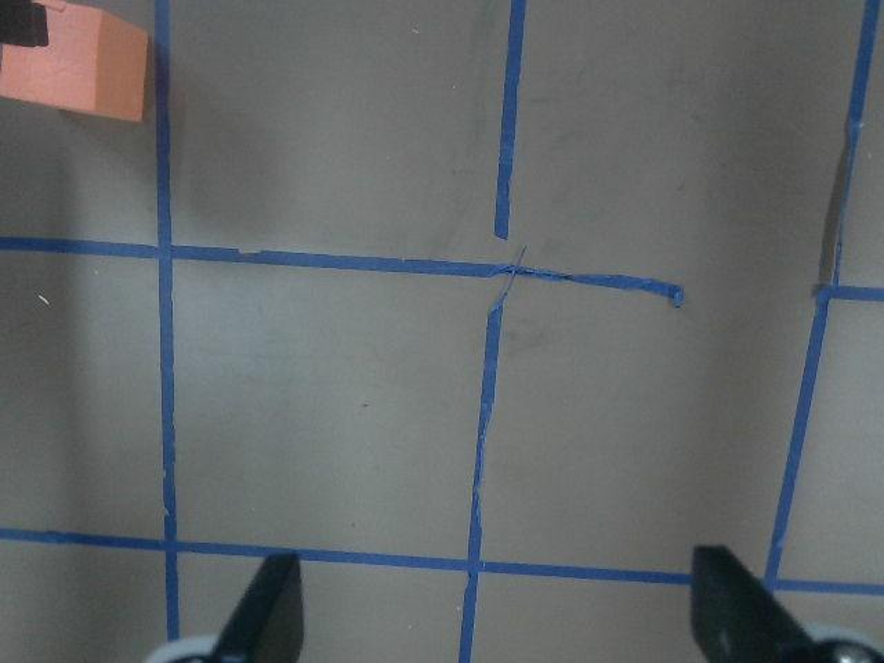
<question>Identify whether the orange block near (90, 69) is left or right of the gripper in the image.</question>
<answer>left</answer>
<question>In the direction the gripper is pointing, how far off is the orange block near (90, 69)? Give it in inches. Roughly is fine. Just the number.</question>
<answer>10</answer>
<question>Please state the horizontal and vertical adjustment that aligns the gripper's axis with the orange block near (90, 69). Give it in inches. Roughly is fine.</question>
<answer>left 9 and up 8</answer>
